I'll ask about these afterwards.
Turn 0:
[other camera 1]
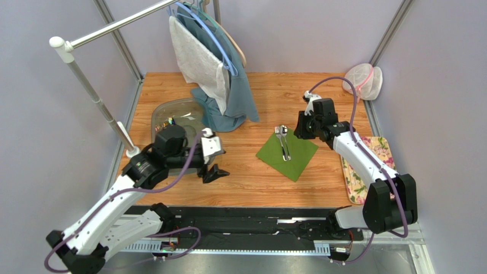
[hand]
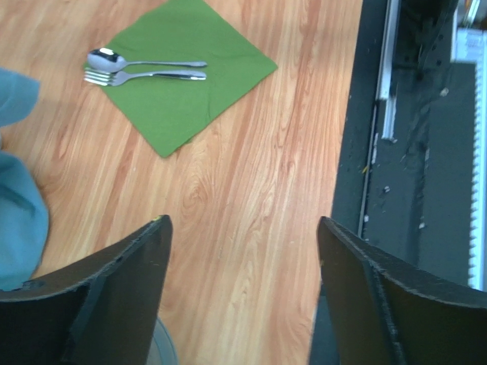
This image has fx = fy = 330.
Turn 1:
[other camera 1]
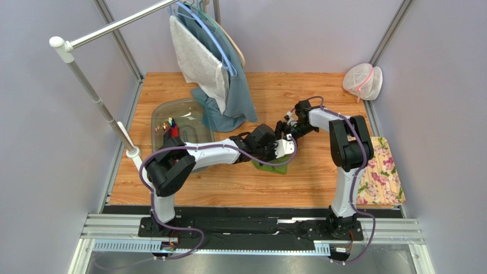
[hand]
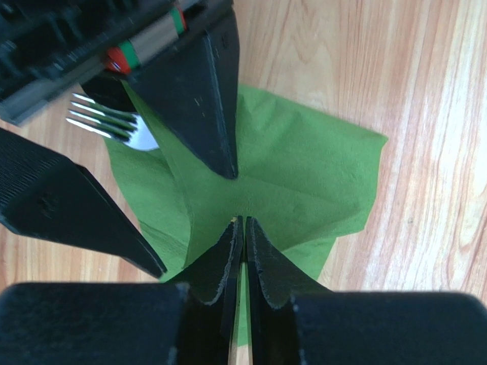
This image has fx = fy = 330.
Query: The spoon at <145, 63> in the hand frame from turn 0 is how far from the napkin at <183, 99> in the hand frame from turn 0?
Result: 8.2 cm.
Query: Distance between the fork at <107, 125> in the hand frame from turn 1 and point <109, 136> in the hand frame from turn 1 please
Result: 0.7 cm.
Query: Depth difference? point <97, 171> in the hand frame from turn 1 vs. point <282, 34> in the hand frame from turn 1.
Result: 3.2 cm.
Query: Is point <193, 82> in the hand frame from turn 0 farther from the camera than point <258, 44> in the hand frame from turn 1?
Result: Yes.
